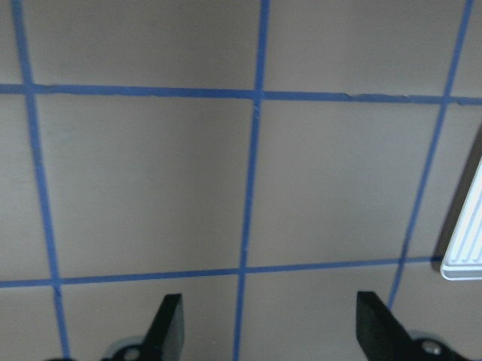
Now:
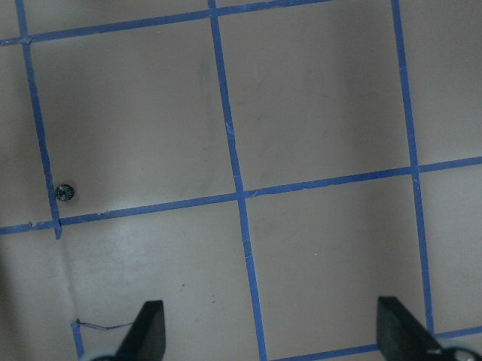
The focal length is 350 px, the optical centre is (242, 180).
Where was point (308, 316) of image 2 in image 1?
[113, 239]
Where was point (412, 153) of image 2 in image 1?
[258, 74]
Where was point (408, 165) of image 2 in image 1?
[251, 87]
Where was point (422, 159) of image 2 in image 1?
[268, 83]
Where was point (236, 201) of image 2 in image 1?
[22, 96]
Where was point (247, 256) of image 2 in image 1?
[39, 166]
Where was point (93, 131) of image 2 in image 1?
out of view
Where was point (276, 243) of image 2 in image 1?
[78, 156]
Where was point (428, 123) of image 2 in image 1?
[284, 40]
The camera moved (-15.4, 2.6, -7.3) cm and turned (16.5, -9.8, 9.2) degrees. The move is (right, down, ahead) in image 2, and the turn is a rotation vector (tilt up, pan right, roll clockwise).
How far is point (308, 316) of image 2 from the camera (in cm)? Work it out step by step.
Match in image 1: (113, 239)
Lens distortion: small
Corrected for the turn = (113, 239) rotated by (-16.5, 9.8, -9.2) degrees = (188, 362)
Parallax in x = 188 - 308 = -120 px
Pixels from centre = 188 - 242 = -54 px
Depth = (focal length × move right - pixels from centre × move ahead) / parallax = (350 × (-15.4) - (-54) × (-7.3)) / (-120) = (-5390 - 394.2) / (-120) = -5784.2 / (-120) = 48.2 cm
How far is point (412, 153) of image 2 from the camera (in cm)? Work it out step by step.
Match in image 1: (258, 74)
Lens distortion: small
Corrected for the turn = (258, 74) rotated by (-16.5, 9.8, -9.2) degrees = (308, 171)
Parallax in x = 308 - 412 = -104 px
Pixels from centre = 308 - 242 = 66 px
Depth = (focal length × move right - pixels from centre × move ahead) / parallax = (350 × (-15.4) - 66 × (-7.3)) / (-104) = (-5390 - (-481.8)) / (-104) = -4908.2 / (-104) = 47.2 cm
